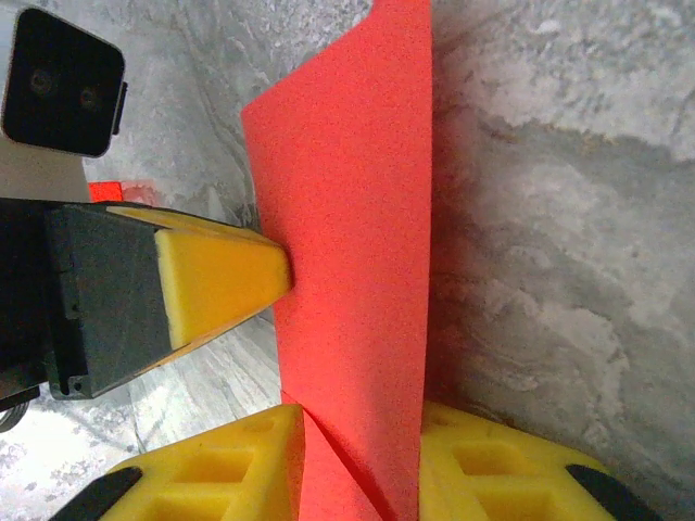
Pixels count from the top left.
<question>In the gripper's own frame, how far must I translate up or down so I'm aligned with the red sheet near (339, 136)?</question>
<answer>up: 5.5 cm</answer>
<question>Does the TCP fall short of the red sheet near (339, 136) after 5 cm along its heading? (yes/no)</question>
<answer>no</answer>
